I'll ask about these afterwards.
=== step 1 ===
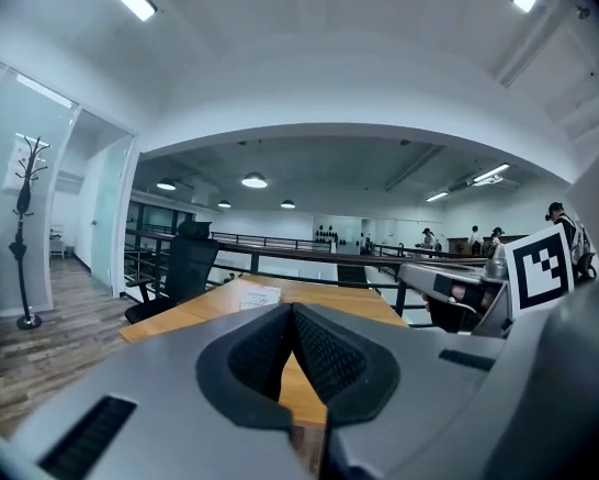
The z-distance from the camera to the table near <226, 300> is 0.8 m.
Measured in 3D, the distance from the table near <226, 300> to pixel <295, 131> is 1.7 m.
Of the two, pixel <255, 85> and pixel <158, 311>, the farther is pixel <255, 85>.
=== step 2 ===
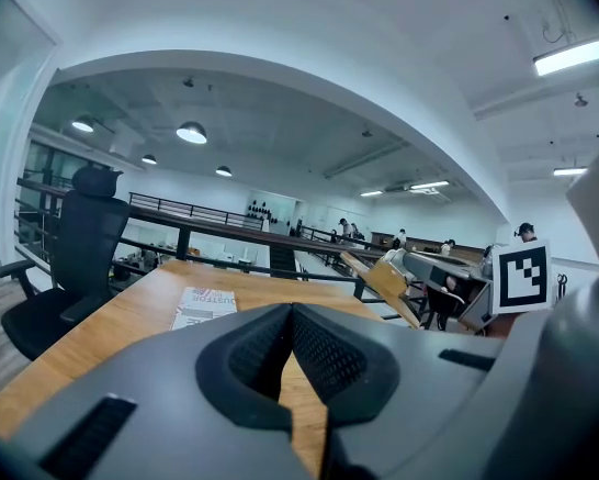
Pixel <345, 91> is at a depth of 1.1 m.
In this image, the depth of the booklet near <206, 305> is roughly 0.4 m.
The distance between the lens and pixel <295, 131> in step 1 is 1.6 m.
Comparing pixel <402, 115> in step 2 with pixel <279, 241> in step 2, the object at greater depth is pixel <402, 115> in step 2.
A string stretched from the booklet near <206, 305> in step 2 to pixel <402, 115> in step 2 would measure 2.1 m.
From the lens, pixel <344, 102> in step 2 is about 1.2 m away.
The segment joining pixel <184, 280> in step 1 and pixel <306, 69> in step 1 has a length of 2.7 m.
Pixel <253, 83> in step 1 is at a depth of 1.6 m.
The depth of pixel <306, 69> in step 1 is 1.4 m.
